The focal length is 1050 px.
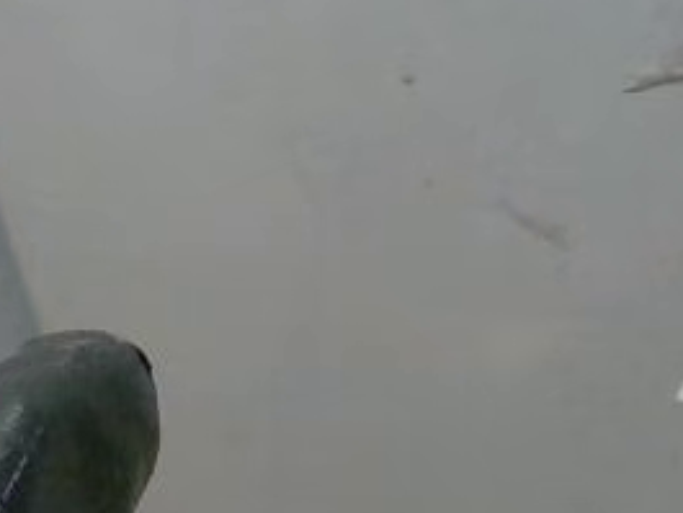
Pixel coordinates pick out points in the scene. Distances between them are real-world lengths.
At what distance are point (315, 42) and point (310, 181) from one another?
0.063 m

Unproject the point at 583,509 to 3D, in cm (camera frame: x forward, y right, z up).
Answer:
(46.6, 11.0, -11.6)

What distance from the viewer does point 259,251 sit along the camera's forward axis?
489 millimetres

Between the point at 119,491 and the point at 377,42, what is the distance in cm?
33.7

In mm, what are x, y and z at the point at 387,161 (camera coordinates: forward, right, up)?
(433, 19, 38)

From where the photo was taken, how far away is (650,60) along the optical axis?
1.171 ft

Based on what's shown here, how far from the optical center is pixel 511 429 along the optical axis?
1.531ft

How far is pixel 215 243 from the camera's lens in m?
0.500

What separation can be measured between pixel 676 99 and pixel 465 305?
0.132 meters

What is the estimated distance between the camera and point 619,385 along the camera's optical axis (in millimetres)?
427

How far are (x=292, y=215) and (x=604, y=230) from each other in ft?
0.468

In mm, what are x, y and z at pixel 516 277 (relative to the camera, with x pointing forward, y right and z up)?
(428, 72, -9)

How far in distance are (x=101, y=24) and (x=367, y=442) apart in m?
0.231

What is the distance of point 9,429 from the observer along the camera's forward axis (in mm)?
72

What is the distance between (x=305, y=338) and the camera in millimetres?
502

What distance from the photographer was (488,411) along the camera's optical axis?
1.536ft

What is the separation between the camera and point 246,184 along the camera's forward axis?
0.475 meters

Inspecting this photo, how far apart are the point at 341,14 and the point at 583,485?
23.0 cm
